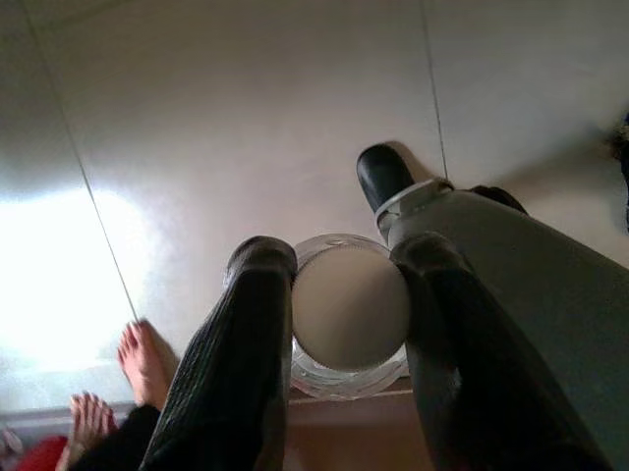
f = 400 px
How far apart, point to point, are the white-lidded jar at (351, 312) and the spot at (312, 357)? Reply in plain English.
1.3 centimeters or so.
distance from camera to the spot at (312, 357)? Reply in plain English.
The depth is 8.5 centimeters.
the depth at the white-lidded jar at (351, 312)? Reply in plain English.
About 8.6 centimeters.
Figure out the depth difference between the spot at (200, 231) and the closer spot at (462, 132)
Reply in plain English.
11.0 centimeters.
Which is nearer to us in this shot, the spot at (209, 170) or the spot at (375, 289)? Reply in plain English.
The spot at (375, 289), I think.
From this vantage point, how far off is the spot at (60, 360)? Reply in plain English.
80.8 centimeters or so.
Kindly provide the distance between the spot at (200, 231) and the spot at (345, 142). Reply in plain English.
Close to 27.9 centimeters.
